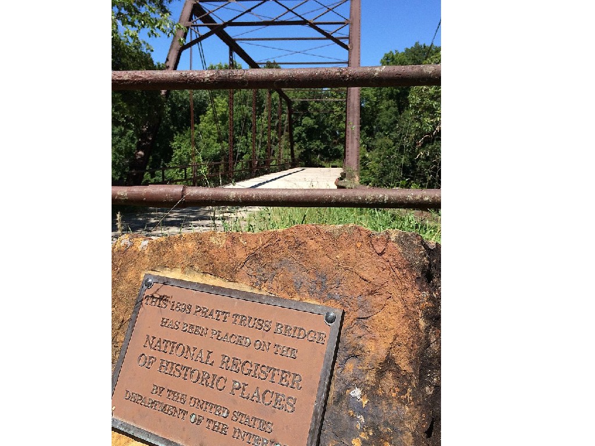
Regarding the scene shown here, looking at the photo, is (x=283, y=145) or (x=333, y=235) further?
(x=283, y=145)

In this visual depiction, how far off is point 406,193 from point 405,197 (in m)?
0.02

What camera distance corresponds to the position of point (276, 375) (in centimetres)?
173

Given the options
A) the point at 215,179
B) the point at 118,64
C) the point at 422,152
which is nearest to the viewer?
the point at 422,152

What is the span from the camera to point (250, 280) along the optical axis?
1.95 m

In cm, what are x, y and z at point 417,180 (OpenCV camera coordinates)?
(121, -43, 473)

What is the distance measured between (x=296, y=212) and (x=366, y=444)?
6.33 feet

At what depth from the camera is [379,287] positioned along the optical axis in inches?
70.9

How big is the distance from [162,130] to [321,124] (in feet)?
39.9

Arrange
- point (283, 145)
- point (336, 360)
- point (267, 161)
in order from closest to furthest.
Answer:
point (336, 360)
point (267, 161)
point (283, 145)

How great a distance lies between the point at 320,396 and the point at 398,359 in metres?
0.32

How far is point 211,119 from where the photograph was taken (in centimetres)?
2583

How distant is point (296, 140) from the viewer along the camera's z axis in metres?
31.2

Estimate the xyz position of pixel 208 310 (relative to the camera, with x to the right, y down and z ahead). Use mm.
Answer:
(-372, 367, 1922)

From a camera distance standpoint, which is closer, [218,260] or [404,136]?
[218,260]

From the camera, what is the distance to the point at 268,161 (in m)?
14.8

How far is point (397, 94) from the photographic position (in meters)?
33.8

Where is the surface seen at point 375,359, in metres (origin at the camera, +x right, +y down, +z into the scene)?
(0.29, 0.51, 1.73)

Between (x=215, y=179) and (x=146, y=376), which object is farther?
(x=215, y=179)

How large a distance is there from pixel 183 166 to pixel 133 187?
4.98 meters

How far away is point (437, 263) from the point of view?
72.7 inches

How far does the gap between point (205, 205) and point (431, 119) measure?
15.4 ft

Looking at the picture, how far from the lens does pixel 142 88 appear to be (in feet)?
6.95
